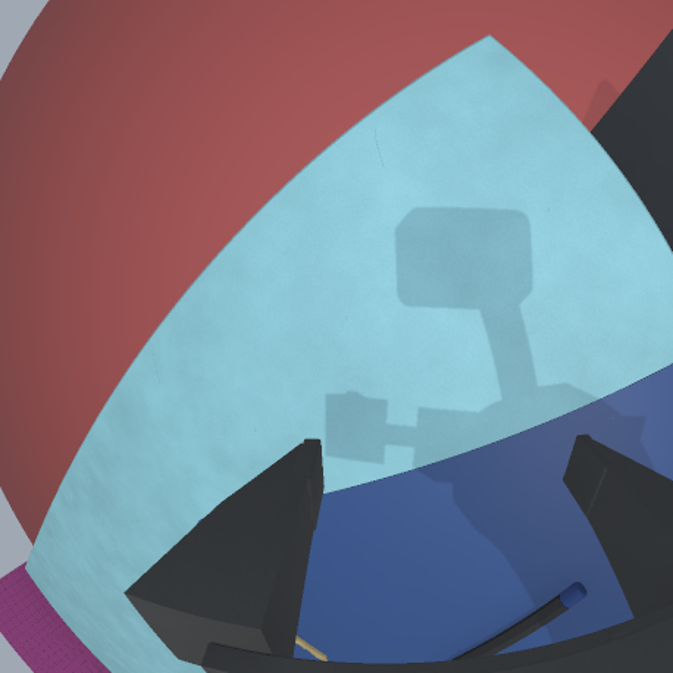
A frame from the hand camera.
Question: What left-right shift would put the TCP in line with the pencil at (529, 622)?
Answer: 5.6 centimeters right.

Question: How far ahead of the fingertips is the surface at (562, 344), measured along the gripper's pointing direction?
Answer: ~2.9 centimeters.

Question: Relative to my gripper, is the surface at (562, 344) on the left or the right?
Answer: Right.

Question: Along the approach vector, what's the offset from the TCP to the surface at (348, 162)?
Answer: ~5.7 centimeters.

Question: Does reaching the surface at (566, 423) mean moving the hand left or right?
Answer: Right.

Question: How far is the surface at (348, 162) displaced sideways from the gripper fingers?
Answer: 3.6 centimeters left.

